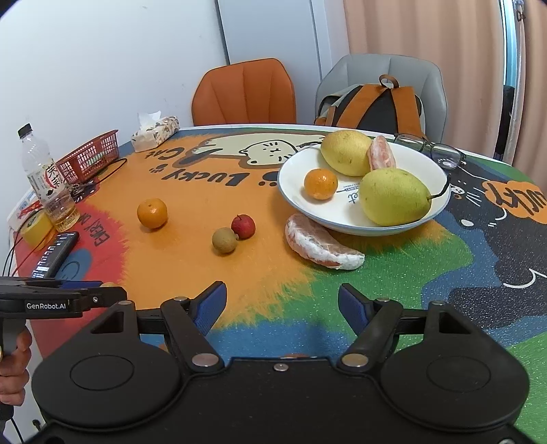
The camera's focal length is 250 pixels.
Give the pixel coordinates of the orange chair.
(244, 92)

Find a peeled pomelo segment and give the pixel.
(381, 153)

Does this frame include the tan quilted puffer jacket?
no

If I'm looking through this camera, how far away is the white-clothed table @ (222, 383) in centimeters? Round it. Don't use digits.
no white-clothed table visible

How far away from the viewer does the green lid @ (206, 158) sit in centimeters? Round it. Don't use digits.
not found

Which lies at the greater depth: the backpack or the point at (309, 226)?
the backpack

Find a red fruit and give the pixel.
(243, 226)

